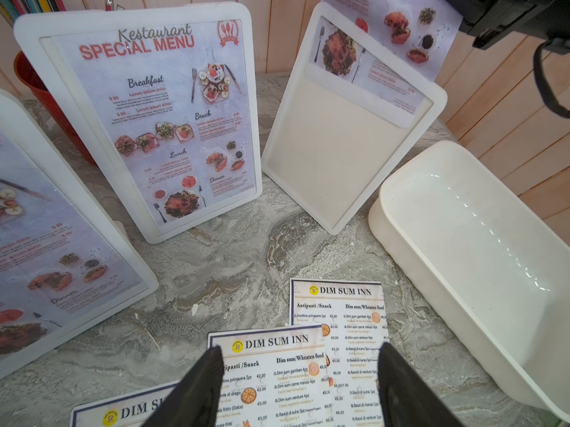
Question: Which object has the greater depth, the filled holder at pixel (140, 121) or pixel (282, 49)?
Answer: pixel (282, 49)

Question: which is nearer, pixel (438, 17) or pixel (556, 201)
Answer: pixel (438, 17)

Question: In three-dimensional space, how far apart are pixel (438, 17) and the filled holder at pixel (140, 121)? Report lengths in centimetres.
Answer: ~26.5 centimeters

Question: Give an estimate of the distance between pixel (556, 201) and pixel (359, 178). Report lengths in centimetres.
Answer: ~49.9 centimeters

Question: So how far is pixel (360, 16) from pixel (528, 153)? Report lengths in centimetres.
Answer: ~51.7 centimeters

Question: How far are pixel (507, 165) and pixel (282, 49) from each other? Report lengths in centimetres.
Answer: ~56.0 centimeters

Question: Depth comparison between pixel (359, 178) and pixel (507, 165): which is farther?
Answer: pixel (507, 165)

